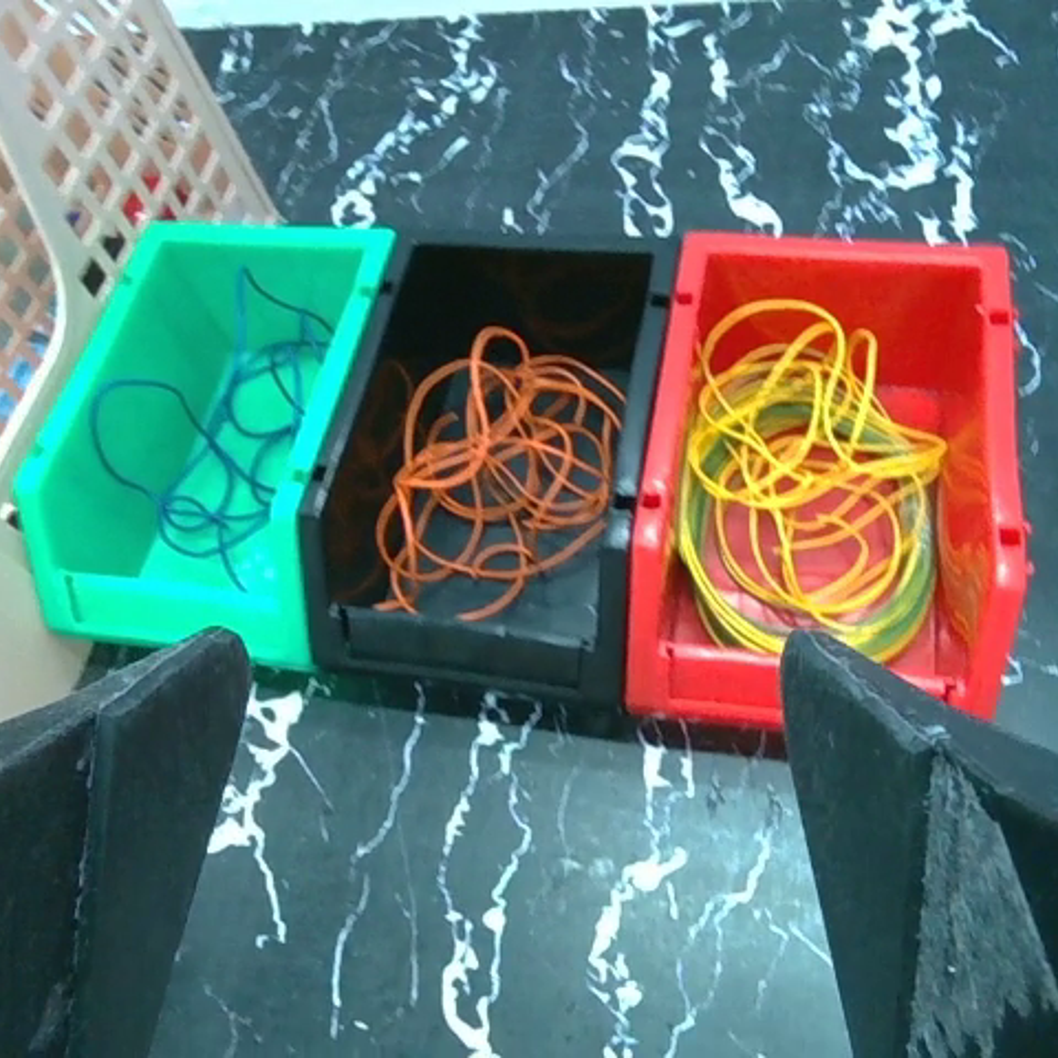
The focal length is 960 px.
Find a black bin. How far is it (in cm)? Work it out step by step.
Location: (571, 292)
Edge pixels: (452, 678), (507, 238)
Apparent span = sqrt((507 - 452)^2 + (678 - 238)^2) = 443 px
Actual span ≈ 17.9 cm
Depth = focal length * actual span / apparent span = 960 * 17.9 / 443 = 38.8 cm
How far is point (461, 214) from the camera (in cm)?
51.7
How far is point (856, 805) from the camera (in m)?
0.113
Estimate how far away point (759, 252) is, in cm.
36.5
